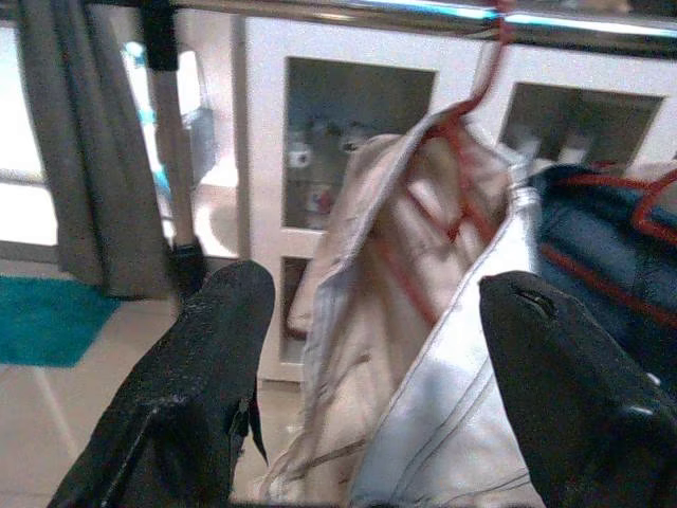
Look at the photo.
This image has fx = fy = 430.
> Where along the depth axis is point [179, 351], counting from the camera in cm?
6.7
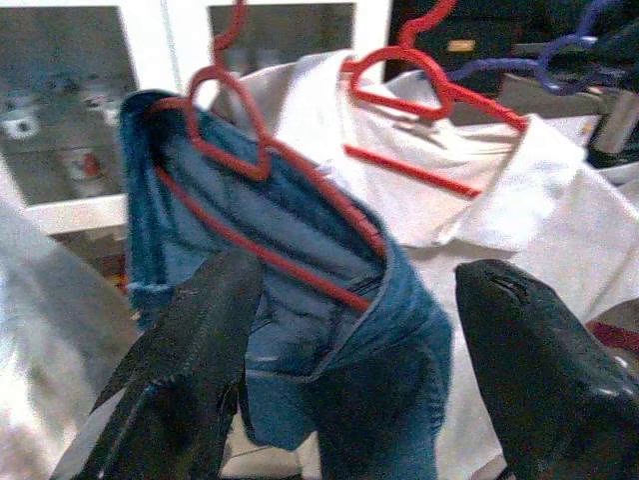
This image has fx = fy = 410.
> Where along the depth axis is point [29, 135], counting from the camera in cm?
74.0
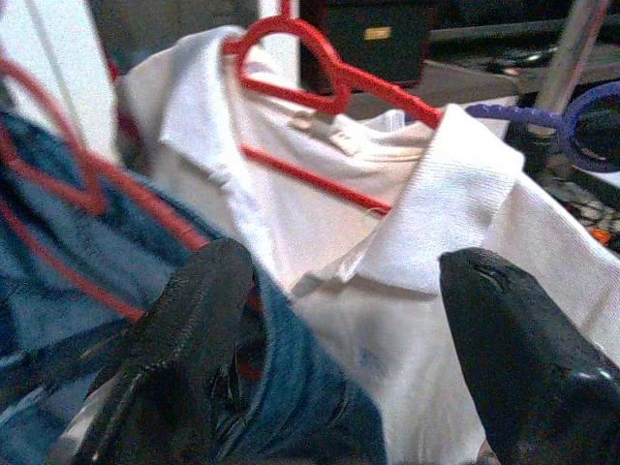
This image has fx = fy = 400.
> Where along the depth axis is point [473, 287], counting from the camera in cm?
8.3
